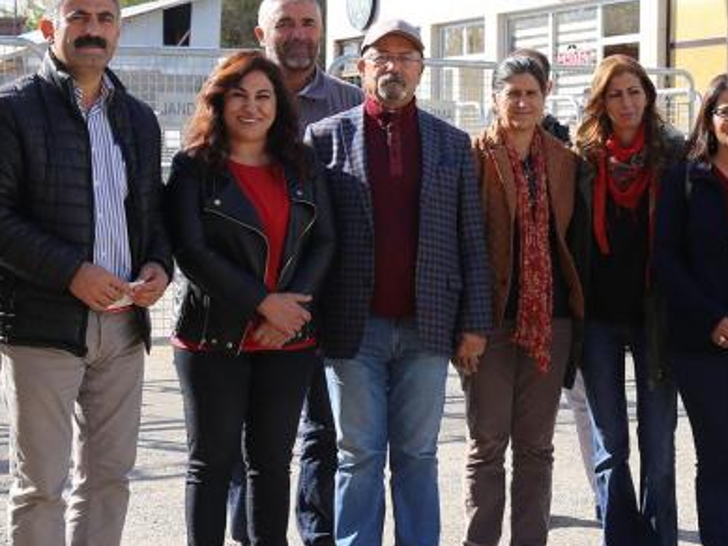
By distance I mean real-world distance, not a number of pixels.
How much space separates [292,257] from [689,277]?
1322 millimetres

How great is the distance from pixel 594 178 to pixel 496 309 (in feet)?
1.98

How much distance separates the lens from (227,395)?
4.38m

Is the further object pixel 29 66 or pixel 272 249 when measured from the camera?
pixel 29 66

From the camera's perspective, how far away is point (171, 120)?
26.6 feet

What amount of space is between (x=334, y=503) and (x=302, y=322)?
1196mm

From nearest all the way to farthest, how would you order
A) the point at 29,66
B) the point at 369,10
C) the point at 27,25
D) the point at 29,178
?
the point at 29,178
the point at 29,66
the point at 369,10
the point at 27,25

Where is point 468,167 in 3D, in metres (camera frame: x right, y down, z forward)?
(0.36, -0.36, 4.69)

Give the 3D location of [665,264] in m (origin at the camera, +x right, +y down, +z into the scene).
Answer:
(1.02, -0.03, 4.57)

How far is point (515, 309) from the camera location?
476cm

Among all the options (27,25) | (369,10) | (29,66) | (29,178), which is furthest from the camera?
(27,25)

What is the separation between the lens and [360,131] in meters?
4.65

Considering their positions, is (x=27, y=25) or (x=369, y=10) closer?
(x=369, y=10)

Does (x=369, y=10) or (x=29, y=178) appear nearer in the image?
(x=29, y=178)

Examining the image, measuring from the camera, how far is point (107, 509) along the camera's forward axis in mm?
4381

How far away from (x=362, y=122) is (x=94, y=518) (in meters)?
1.53

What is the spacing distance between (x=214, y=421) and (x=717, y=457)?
66.5 inches

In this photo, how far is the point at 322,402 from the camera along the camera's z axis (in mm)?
5195

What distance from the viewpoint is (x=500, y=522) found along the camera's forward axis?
4895mm

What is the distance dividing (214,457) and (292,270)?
2.06ft

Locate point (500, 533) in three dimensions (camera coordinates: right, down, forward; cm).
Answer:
(48, 92, 487)

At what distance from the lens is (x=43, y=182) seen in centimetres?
411

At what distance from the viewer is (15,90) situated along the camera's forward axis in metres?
4.15
